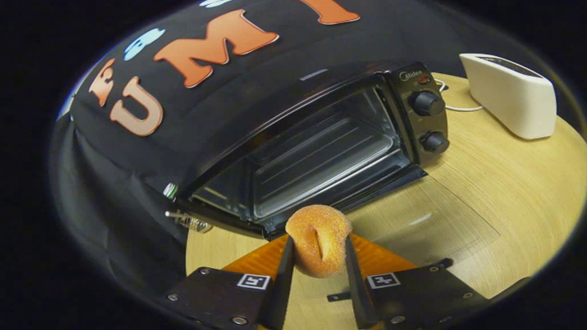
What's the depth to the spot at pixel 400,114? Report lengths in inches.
I'd estimate 6.4 inches.
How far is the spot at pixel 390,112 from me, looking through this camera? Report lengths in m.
Estimated at 0.166 meters.
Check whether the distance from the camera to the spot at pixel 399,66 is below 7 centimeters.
No
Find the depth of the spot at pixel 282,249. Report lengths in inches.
Depth: 4.5 inches.
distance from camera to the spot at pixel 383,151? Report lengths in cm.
Close to 21.6 centimeters.
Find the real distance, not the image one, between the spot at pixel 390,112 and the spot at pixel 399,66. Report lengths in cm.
Close to 5.8 centimeters.
